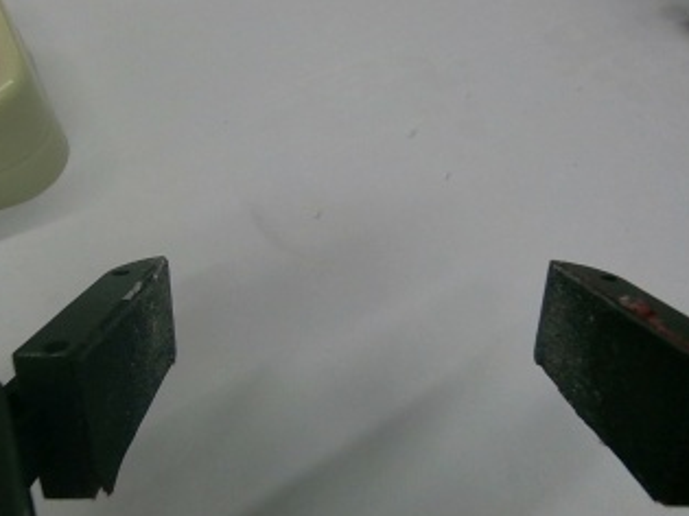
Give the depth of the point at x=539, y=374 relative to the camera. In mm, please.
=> 139 mm
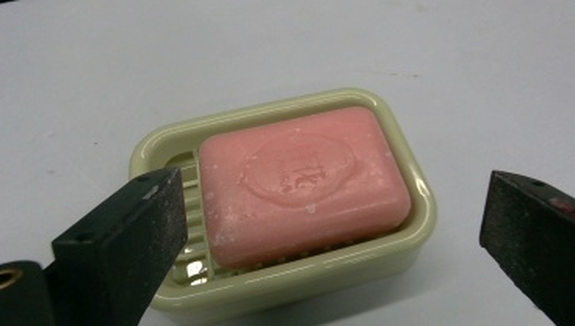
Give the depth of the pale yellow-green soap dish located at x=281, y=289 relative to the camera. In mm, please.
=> 127 mm
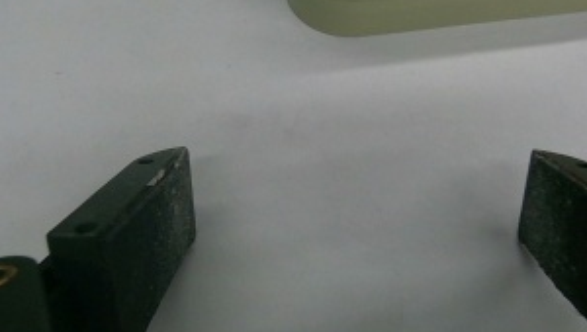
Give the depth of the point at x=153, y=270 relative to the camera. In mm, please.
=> 75 mm
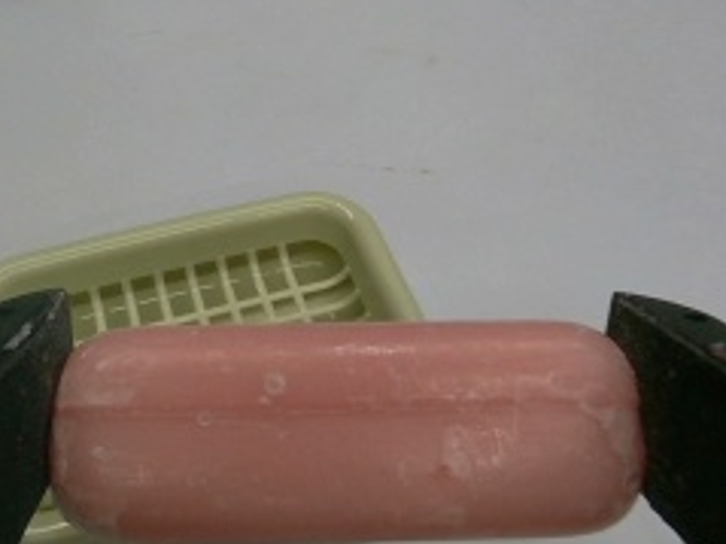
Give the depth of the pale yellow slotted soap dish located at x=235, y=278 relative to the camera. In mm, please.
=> 201 mm
